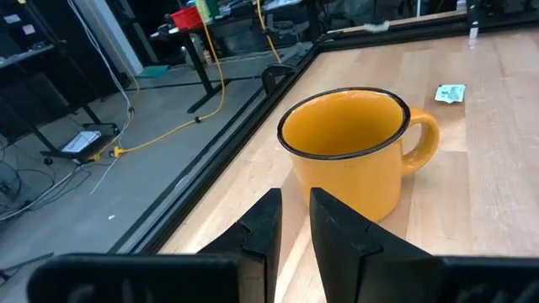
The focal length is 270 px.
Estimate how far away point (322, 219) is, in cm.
9.0
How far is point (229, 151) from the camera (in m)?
0.41
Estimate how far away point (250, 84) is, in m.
3.13
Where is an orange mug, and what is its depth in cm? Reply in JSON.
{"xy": [341, 130], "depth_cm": 29.1}
